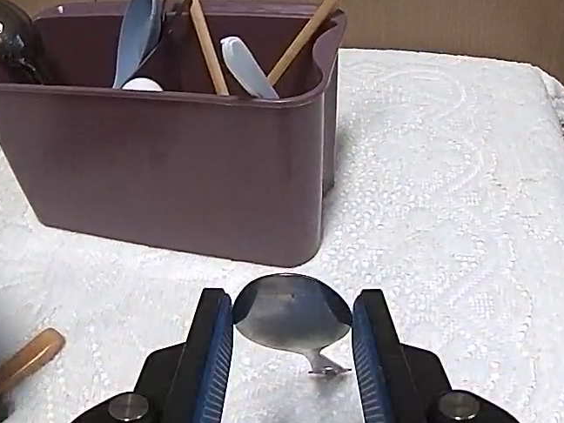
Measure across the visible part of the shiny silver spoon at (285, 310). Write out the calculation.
True size ≈ 2.7 cm
Opposite edges: (244, 288), (339, 340)
Size in the image = √((339 − 244)² + (340 − 288)²) = 108 px
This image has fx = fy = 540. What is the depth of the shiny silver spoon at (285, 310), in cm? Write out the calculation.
Depth = focal length × true size / size in the image = 540 × 2.7 / 108 = 13.5 cm
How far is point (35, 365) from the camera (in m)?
0.226
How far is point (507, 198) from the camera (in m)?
0.300
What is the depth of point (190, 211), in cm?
26.0
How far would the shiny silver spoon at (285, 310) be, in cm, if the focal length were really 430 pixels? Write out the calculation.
Depth = focal length × true size / size in the image = 430 × 2.7 / 108 = 10.8 cm
